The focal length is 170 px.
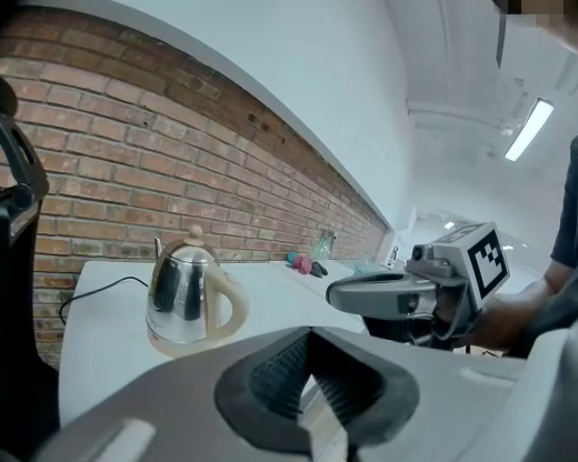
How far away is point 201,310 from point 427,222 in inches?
258.80

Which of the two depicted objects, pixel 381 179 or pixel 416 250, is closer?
pixel 416 250

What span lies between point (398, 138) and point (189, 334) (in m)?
2.35

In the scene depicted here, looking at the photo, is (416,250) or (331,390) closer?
(331,390)

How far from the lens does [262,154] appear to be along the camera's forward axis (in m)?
0.72

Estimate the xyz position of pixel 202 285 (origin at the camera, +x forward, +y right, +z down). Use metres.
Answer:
(0.267, -0.149, 0.092)

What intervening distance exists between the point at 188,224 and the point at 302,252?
0.77 m

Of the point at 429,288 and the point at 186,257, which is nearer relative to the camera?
the point at 429,288

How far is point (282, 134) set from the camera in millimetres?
757

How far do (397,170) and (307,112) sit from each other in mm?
1830

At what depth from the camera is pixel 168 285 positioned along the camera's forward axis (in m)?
0.24

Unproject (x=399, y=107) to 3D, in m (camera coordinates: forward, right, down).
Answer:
(1.387, 1.165, -1.400)

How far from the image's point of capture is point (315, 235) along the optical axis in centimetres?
122.0

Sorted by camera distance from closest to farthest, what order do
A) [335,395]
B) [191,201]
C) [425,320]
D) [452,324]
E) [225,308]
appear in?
[335,395]
[452,324]
[425,320]
[225,308]
[191,201]

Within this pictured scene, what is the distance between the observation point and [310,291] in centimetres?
72.2

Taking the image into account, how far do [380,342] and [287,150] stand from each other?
0.87 metres

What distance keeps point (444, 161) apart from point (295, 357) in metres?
3.92

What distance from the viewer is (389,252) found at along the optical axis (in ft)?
9.86

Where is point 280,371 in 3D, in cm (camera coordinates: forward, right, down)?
(6.6, -0.6, 6.7)

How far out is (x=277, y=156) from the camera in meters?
0.78

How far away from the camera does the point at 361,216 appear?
177.4cm

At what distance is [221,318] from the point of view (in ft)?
1.32

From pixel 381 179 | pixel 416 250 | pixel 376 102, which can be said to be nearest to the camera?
pixel 416 250
